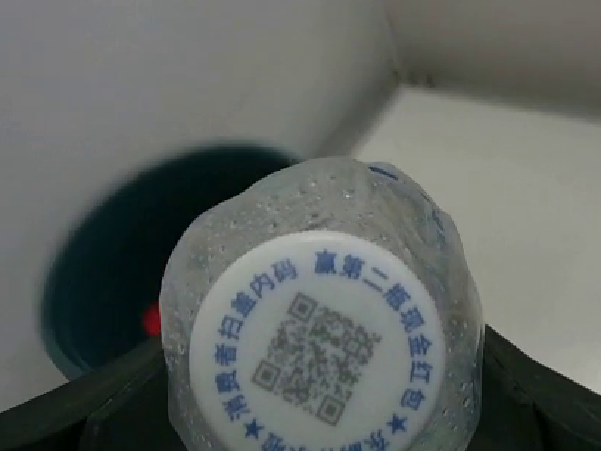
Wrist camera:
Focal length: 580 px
Q: the camera and pixel column 137, row 342 less than 30 cm apart? Return a boolean.
A: false
Q: camera to pixel column 579, row 261 longer than camera to pixel column 183, row 332? Return a boolean.
A: true
Q: Hey, which is nearer the camera, pixel column 338, row 442 or pixel column 470, row 146?
A: pixel column 338, row 442
Q: What depth does the camera see pixel column 77, row 414 at in centimeters? Round it.
A: 8 cm
Q: What is the distance between the camera and pixel column 383, row 322 in centimeters? Round it.
A: 9 cm
Q: How long would a straight line from pixel column 338, row 442 to pixel column 470, row 146 be in centimeters? Round it.
A: 72 cm
